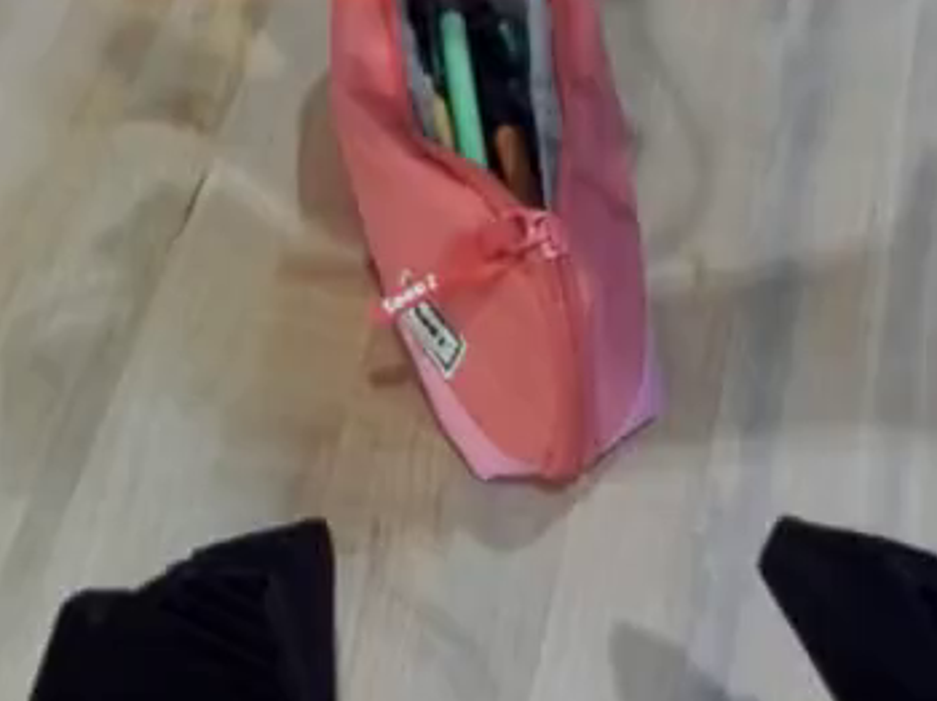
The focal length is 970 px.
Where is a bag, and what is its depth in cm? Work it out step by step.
Pixel: (512, 279)
Endpoints: (370, 244), (636, 210)
Apparent size = √((636 − 370)² + (244 − 210)²) = 268 px
Physical size ≈ 9.1 cm
Depth = focal length × physical size / apparent size = 970 × 9.1 / 268 = 32.9 cm
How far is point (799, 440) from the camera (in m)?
0.367
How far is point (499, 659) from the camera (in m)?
0.344
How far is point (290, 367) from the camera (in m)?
0.388
